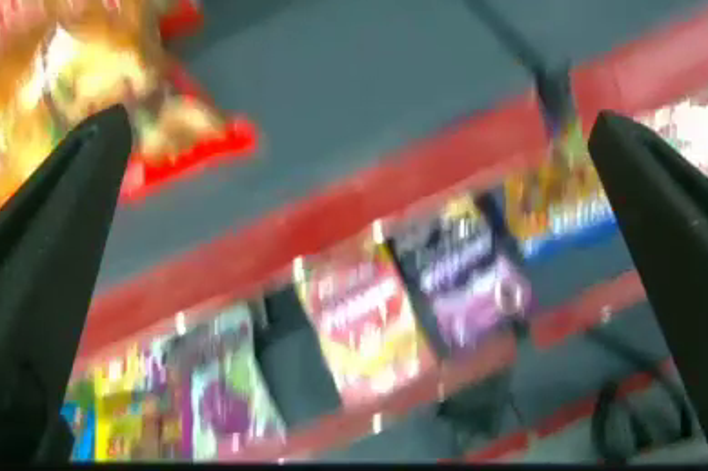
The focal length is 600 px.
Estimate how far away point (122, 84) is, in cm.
31.0
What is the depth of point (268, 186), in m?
0.32
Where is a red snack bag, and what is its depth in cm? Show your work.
Position in the image: (350, 291)
Endpoints: (320, 343), (409, 306)
Size in the image = √((409 - 320)² + (343 - 306)²) = 96 px
Actual size ≈ 10.9 cm
Distance from the camera = focal length × actual size / size in the image = 600 × 10.9 / 96 = 68.1 cm
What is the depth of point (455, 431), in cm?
94.7
